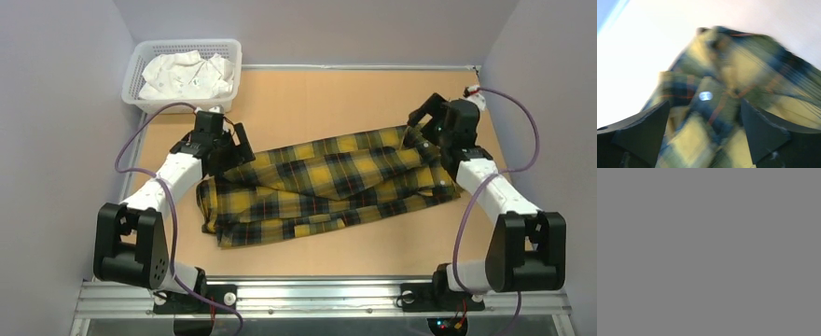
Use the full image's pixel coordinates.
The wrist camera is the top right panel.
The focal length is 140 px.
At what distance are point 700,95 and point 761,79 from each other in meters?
0.092

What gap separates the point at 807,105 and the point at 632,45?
378 mm

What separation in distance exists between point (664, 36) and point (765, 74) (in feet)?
0.732

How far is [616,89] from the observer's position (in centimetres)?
35.7

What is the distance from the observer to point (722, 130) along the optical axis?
17.8 cm

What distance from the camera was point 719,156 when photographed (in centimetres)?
20.4

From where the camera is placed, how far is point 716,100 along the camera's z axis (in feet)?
0.612

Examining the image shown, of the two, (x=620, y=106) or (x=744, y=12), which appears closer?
(x=744, y=12)

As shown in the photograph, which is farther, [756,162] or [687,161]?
[687,161]

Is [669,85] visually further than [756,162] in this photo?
Yes

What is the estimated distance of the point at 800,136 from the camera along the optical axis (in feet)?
0.172

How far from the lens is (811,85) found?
0.589ft

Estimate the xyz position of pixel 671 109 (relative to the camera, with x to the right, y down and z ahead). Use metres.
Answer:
(-0.060, 0.038, 0.213)

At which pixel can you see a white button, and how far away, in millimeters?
(705, 95), 189 millimeters

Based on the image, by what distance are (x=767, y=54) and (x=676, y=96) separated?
15.1 centimetres

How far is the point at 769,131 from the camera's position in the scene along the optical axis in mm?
81

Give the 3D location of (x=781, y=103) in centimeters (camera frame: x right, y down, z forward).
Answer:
(9.4, 2.5, 18.1)

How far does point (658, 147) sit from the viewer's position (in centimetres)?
11.8
